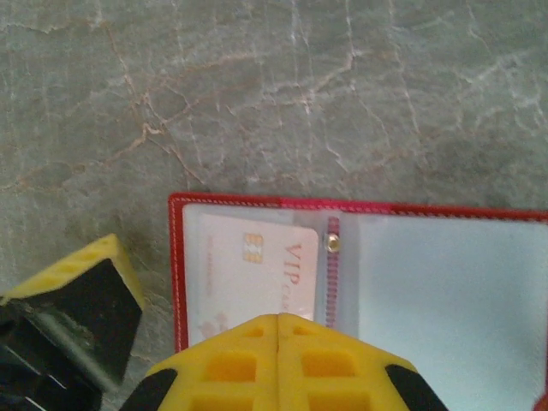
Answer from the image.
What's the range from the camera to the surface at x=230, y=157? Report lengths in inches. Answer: 5.8
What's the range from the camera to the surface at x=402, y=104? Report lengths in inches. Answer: 4.5
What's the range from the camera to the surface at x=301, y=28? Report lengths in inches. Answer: 5.0
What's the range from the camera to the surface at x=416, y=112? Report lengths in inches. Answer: 4.4
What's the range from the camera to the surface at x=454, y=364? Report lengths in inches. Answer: 4.5
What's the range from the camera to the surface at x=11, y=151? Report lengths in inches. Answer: 8.9
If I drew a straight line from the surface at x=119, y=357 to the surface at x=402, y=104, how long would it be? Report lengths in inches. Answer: 6.0
